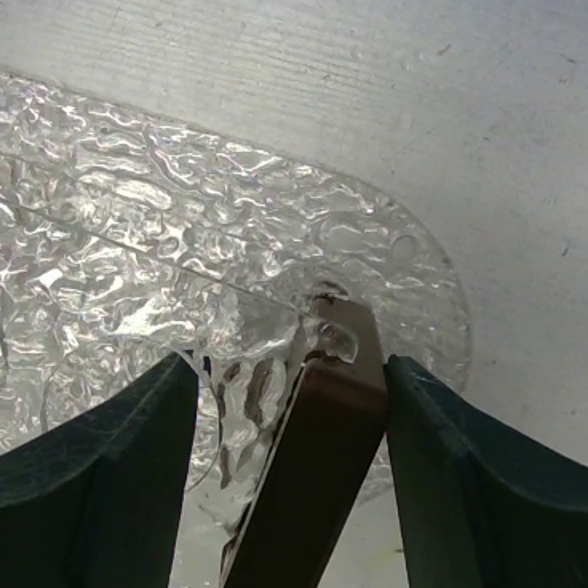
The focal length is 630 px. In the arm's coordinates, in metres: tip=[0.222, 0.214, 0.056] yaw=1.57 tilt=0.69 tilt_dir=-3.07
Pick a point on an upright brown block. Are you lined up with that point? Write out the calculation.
Upright brown block: pixel (312, 500)
Where the gripper would land if lowered vertically: (287, 369)
Error right in the image ≈ 0.006 m
Error up in the image ≈ -0.021 m
Image right, in the arm's axes = (cos(yaw), sin(yaw)) = (cos(1.57), sin(1.57)) = (0.001, 1.000)
Image up, in the arm's axes = (-sin(yaw), cos(yaw)) = (-1.000, 0.001)
Move = error right × image right + error up × image up = 0.006 × (0.001, 1.000) + (-0.021) × (-1.000, 0.001) = (0.021, 0.006) m
Goal = tip + move = (0.222, 0.214) + (0.021, 0.006) = (0.243, 0.220) m
Distance to move = √(0.021² + 0.006²) = 0.022 m
Lined up (within 0.02 m)? 0.022 ≥ 0.02, so no
